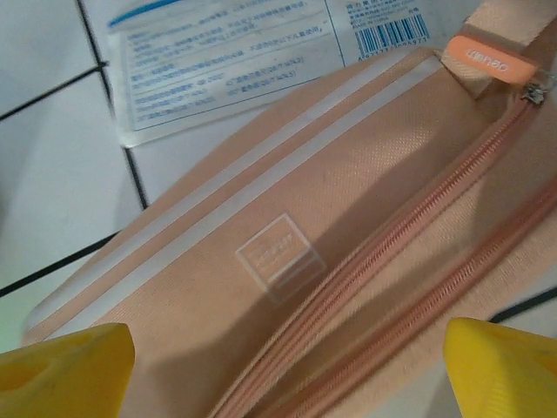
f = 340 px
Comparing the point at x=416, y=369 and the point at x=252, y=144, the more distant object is the point at x=252, y=144.
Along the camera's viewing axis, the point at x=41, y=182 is 181 mm out.
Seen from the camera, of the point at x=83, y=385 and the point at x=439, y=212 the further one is the point at x=439, y=212.
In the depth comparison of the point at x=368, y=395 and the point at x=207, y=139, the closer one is the point at x=368, y=395.
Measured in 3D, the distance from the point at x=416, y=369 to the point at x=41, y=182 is 196 mm.
